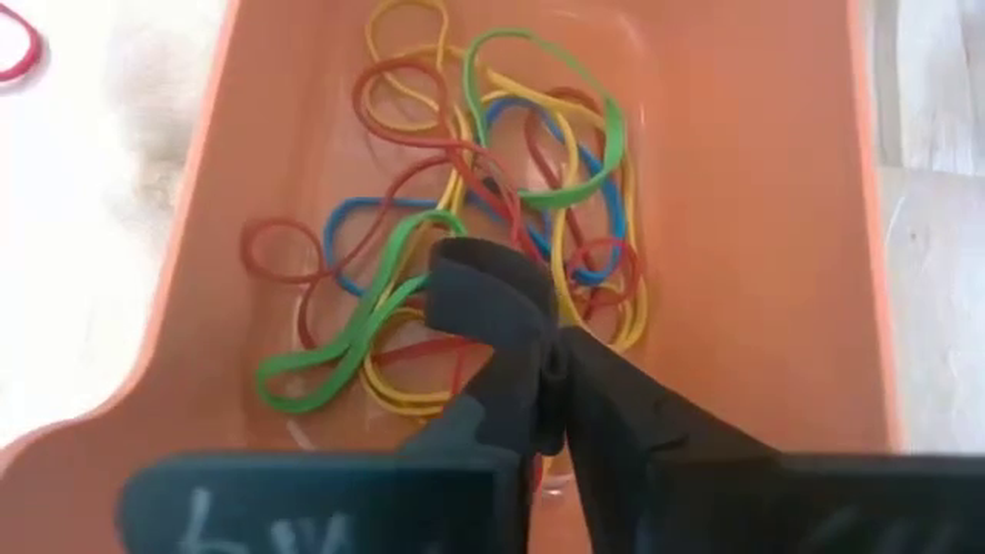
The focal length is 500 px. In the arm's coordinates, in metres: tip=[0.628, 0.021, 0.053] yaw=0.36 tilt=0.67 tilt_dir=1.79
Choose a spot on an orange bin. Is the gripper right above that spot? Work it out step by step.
Orange bin: pixel (733, 76)
Spot straight below the gripper: (540, 362)
Gap right in the picture ≈ 0.062 m
Gap up in the picture ≈ 0.087 m
Picture right, in the arm's axes = (cos(yaw), sin(yaw)) = (cos(0.36), sin(0.36)) = (0.936, 0.352)
Picture up, in the arm's axes = (-sin(yaw), cos(yaw)) = (-0.352, 0.936)
Move = gap right * picture right + gap up * picture up = 0.062 * (0.936, 0.352) + 0.087 * (-0.352, 0.936) = (0.027, 0.103) m
Target = tip + move = (0.628, 0.021) + (0.027, 0.103) = (0.655, 0.124) m
Length of the move = sqrt(0.027^2 + 0.103^2) = 0.106 m
Lined up (within 0.02 m)? 0.106 >= 0.02, so no
